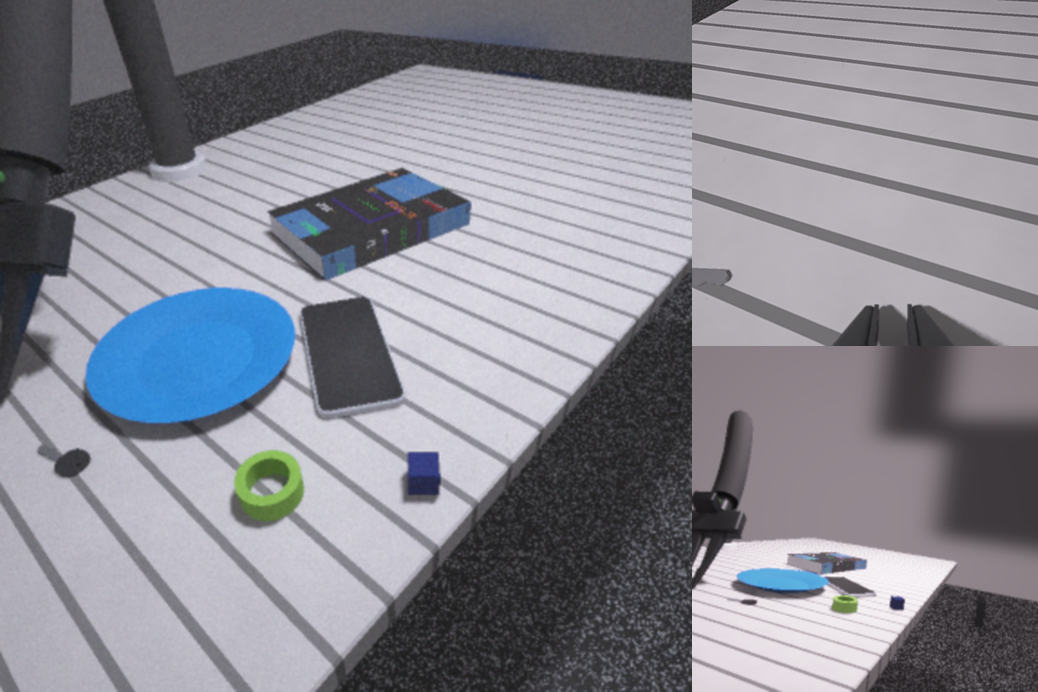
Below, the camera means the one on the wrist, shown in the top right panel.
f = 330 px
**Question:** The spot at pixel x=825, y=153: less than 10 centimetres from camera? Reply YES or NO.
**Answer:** NO.

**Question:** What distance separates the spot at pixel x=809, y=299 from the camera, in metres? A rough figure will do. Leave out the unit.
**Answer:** 0.16

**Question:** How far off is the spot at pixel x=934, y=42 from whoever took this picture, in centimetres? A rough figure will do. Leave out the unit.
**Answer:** 33

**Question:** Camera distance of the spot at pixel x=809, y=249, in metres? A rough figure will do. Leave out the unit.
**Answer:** 0.18

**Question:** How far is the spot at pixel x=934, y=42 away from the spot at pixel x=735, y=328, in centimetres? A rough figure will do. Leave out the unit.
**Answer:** 29

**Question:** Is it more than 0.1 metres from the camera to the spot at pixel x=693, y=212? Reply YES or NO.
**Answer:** YES.

